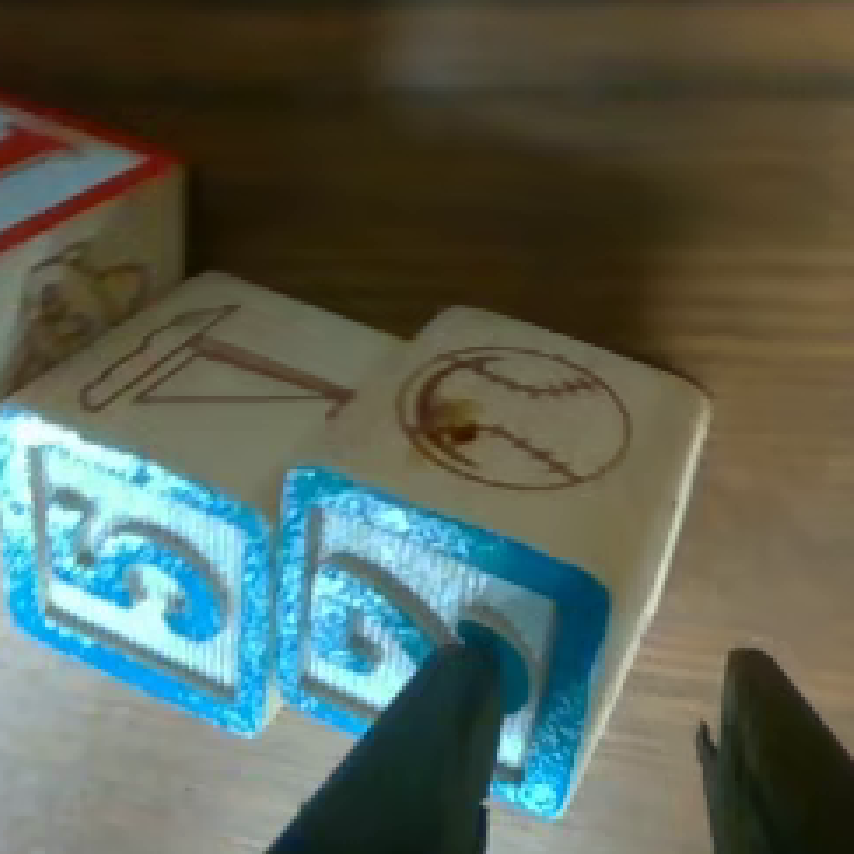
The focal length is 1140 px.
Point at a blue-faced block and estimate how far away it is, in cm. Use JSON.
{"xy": [141, 442], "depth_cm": 9.8}
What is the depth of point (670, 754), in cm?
13.5
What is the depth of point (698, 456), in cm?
11.2
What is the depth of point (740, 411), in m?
0.113
